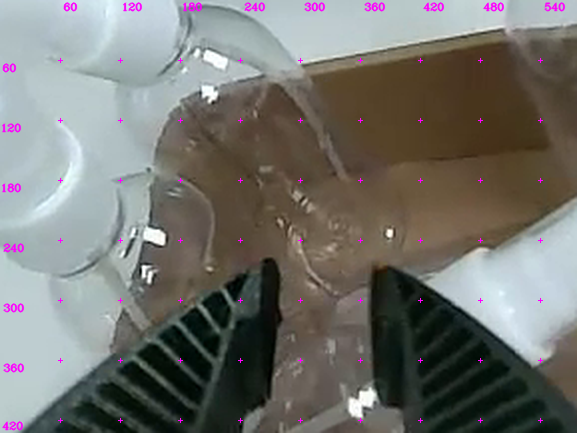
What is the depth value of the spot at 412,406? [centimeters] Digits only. 10.9
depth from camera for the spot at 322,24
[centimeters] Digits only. 33.0
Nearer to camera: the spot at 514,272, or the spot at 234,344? spot at 234,344
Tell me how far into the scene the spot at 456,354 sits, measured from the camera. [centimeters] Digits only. 11.4
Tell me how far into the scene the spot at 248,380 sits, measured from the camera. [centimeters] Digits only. 12.9
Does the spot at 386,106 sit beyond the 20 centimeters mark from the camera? Yes
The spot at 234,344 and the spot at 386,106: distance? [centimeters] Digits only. 15.1
